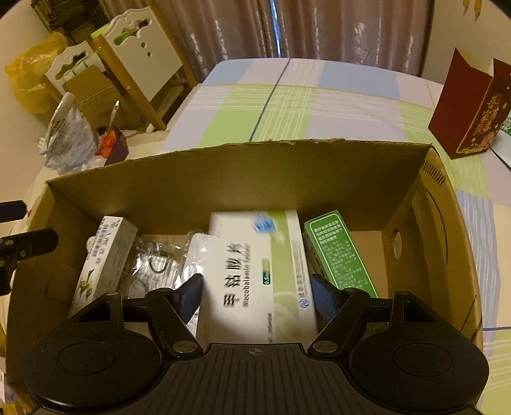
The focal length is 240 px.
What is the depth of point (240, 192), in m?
0.178
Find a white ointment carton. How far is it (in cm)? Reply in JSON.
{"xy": [102, 255], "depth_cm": 19.9}
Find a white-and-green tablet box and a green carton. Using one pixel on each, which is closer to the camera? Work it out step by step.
White-and-green tablet box: pixel (255, 255), depth ≈ 13.0 cm
Green carton: pixel (339, 252), depth ≈ 16.9 cm
Depths: 13.0 < 16.9
Answer: white-and-green tablet box
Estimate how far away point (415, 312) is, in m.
0.069
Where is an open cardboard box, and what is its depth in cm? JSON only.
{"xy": [243, 166], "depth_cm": 15.2}
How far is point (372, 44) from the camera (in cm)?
88.8
